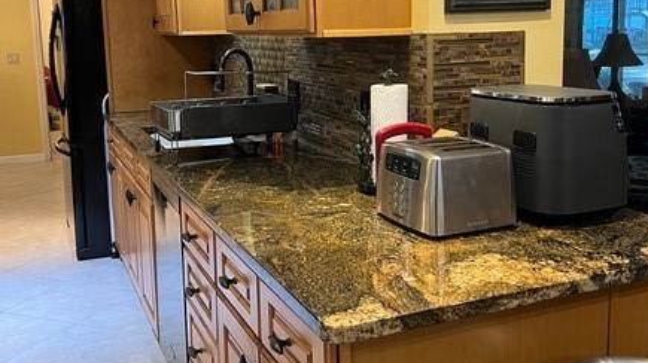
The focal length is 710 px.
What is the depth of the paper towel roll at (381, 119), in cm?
197.0
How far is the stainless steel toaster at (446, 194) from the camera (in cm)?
157.4
